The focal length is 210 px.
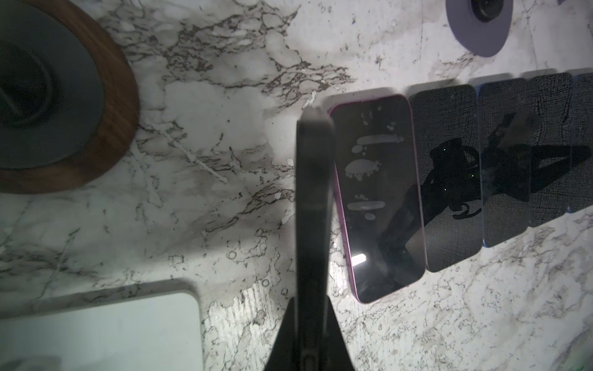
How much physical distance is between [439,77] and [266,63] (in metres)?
0.15

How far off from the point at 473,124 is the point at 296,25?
16.9cm

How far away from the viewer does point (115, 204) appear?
11.7 centimetres

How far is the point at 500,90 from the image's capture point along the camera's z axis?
190 mm

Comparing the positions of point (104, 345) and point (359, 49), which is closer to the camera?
point (104, 345)

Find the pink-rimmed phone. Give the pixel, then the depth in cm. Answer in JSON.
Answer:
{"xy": [378, 198], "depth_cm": 16.1}

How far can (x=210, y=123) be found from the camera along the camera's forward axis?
12.8 centimetres

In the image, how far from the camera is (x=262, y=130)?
0.14 metres

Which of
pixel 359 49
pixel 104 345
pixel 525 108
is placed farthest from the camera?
pixel 525 108

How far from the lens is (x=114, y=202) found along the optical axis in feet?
0.38

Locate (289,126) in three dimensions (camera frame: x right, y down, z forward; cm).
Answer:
(-1.1, -4.1, 14.4)

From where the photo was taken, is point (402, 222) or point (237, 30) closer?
point (237, 30)

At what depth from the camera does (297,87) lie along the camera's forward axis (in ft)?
0.47

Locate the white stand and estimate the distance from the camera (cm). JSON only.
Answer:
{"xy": [96, 331], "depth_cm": 11.3}

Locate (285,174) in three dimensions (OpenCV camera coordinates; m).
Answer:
(-0.014, -0.011, 0.146)

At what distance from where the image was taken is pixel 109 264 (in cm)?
11.8

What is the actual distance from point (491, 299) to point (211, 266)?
28.5 centimetres

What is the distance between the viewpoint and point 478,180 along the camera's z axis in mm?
193

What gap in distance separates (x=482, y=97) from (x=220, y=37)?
218mm
